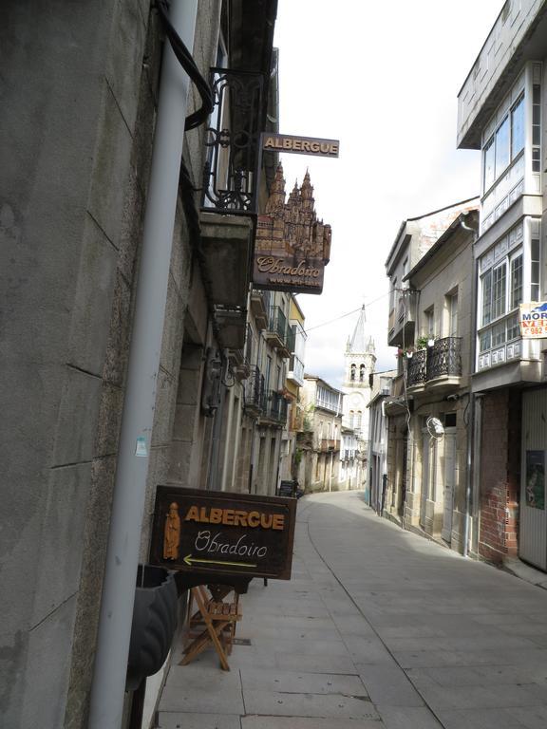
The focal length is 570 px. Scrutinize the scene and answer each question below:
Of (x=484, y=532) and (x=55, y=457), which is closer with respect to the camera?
(x=55, y=457)

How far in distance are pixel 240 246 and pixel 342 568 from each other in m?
8.31

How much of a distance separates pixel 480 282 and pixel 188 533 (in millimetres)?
11995

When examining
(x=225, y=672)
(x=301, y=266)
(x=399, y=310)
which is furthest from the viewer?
(x=399, y=310)

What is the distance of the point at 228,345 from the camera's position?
27.0 feet

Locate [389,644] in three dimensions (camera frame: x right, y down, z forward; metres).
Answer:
(1.26, 3.03, 6.19)

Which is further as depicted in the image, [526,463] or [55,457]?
[526,463]

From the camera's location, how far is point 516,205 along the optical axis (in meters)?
11.4

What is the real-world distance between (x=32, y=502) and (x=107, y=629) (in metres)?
0.78

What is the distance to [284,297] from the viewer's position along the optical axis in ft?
92.8

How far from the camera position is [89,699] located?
210 cm

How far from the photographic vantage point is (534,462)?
11.0m

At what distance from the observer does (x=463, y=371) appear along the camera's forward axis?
563 inches

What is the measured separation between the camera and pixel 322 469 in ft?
167

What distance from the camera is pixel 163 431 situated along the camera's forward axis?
12.0 ft

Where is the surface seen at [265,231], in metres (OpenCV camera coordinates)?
(-0.10, -1.59, 6.85)

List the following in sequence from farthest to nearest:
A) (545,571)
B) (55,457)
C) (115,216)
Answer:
(545,571) > (115,216) > (55,457)

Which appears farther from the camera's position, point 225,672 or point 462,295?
point 462,295

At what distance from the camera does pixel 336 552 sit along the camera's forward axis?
13.1 m

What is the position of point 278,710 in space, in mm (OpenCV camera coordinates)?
(40, 2629, 4355)

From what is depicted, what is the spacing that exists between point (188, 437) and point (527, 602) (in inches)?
255

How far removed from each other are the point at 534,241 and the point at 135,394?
417 inches

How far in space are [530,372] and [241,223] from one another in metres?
8.13
